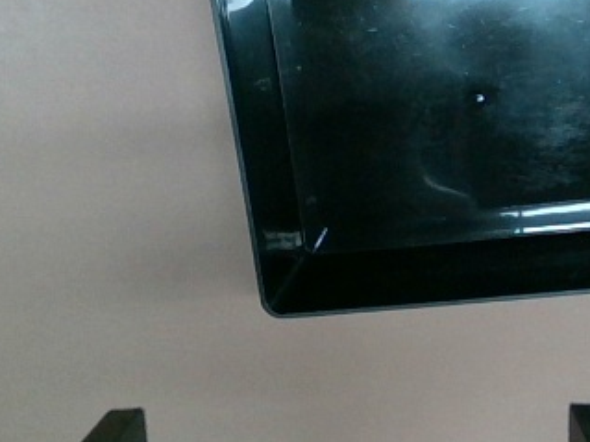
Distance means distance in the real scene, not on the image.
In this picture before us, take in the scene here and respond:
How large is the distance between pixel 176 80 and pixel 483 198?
0.261m

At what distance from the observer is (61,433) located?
693mm

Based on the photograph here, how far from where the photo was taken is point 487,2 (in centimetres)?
51.1

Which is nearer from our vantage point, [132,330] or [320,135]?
[320,135]

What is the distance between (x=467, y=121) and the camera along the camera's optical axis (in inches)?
21.27

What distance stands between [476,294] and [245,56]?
0.230 meters

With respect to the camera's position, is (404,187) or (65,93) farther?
(65,93)

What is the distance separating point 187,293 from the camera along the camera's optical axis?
63.1cm

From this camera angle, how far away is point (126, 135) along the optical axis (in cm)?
60.3

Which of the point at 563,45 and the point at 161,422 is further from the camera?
the point at 161,422

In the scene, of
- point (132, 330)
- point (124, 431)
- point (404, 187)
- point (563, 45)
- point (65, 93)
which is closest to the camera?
point (124, 431)

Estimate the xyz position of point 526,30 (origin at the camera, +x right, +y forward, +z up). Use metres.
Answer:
(0.173, 0.511, 0.143)

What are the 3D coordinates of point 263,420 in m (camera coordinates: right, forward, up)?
(-0.025, 0.649, -0.172)

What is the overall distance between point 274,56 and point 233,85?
91 millimetres

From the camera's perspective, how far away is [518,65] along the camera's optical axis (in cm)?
51.9

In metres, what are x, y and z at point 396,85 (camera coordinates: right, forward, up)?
(0.079, 0.545, 0.105)

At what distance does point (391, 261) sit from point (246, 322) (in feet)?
0.468

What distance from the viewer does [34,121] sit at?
0.616 meters

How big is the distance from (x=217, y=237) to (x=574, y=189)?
292 millimetres

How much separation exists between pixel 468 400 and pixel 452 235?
145 mm

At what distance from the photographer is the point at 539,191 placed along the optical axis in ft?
1.782

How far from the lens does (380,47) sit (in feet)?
1.768

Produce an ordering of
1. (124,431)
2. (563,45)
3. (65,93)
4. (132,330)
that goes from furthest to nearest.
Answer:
(132,330) → (65,93) → (563,45) → (124,431)
